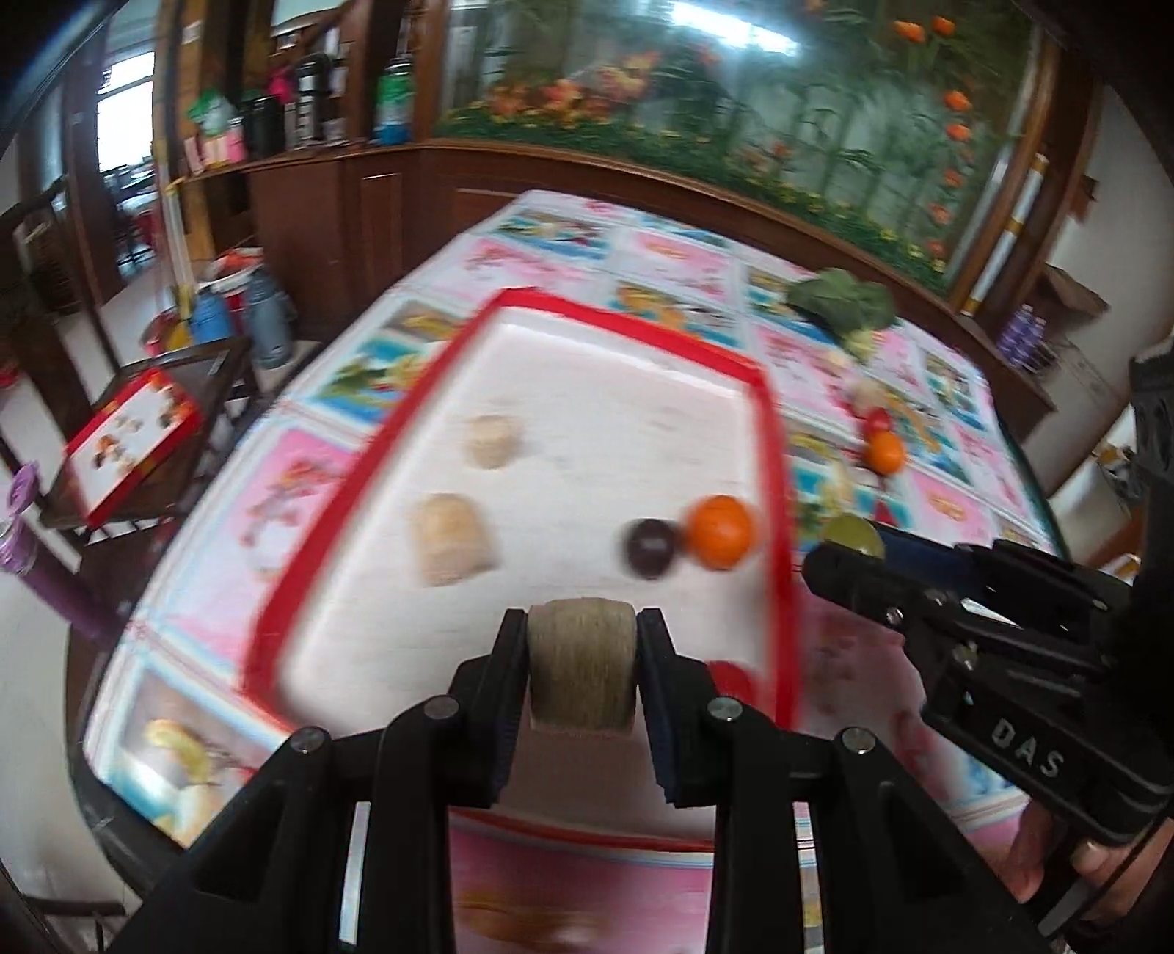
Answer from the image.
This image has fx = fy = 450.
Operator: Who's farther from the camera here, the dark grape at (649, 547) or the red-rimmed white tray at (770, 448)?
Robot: The red-rimmed white tray.
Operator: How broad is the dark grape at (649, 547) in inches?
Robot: ~1.1 inches.
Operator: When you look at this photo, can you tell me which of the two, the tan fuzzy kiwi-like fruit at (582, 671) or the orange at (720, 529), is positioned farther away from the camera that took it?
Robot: The orange.
